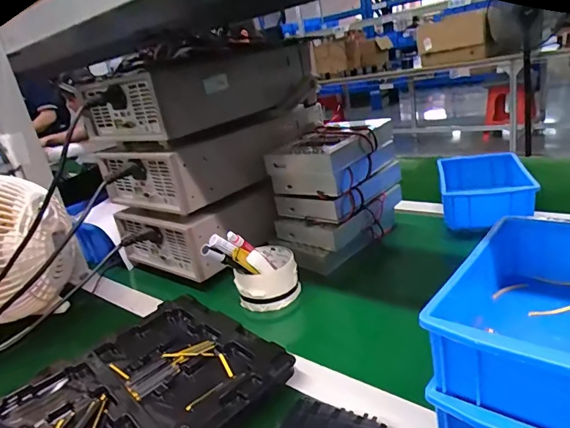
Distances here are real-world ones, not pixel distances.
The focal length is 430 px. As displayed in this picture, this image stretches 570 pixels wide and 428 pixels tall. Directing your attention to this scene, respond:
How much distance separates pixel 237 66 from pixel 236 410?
1.497 ft

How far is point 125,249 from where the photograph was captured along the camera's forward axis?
2.316 feet

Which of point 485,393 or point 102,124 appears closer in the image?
point 485,393

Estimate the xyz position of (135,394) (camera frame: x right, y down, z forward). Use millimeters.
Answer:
(-141, 170, 406)

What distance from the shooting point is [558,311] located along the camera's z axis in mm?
359

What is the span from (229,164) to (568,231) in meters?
0.437

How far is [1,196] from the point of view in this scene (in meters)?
0.546

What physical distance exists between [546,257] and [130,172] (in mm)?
525

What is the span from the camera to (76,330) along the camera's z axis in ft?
1.965

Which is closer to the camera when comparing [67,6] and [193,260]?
[193,260]

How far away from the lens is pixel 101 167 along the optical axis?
2.263 feet

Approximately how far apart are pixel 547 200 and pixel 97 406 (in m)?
0.722

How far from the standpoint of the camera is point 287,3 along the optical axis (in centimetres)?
118.4

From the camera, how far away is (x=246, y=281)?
560mm

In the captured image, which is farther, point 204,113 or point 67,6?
point 67,6

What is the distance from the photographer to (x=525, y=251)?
1.364ft

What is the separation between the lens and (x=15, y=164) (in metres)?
0.642

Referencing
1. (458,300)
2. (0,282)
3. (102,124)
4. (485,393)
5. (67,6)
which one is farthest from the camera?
(67,6)

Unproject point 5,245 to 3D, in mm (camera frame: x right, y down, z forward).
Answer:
(-342, 39, 525)

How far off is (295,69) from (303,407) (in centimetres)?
53.7

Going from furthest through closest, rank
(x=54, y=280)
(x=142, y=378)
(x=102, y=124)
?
(x=102, y=124) → (x=54, y=280) → (x=142, y=378)

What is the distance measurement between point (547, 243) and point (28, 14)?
2.573ft

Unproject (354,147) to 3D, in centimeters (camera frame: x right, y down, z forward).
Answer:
(10.1, -9.7, 62.9)
